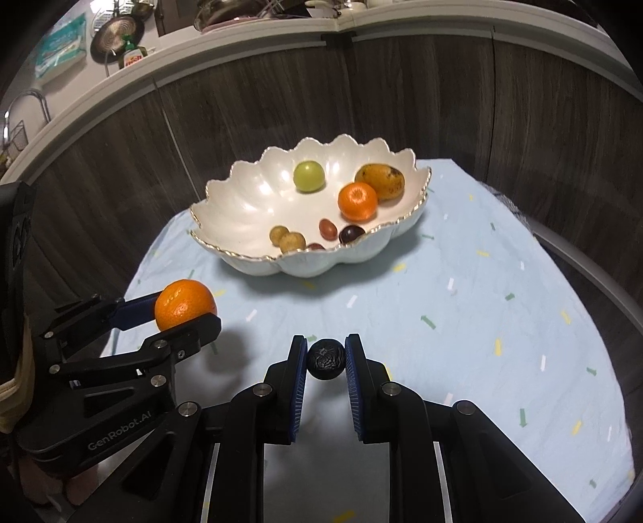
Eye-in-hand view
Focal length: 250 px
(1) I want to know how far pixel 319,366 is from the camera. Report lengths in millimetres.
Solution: 108 millimeters.
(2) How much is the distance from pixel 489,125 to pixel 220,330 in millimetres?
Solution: 478 millimeters.
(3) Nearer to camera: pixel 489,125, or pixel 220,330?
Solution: Pixel 220,330.
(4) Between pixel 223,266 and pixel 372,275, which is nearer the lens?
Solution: Pixel 372,275.
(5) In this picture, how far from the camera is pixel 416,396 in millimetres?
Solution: 70 millimeters.
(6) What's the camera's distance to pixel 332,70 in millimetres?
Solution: 446 millimeters.
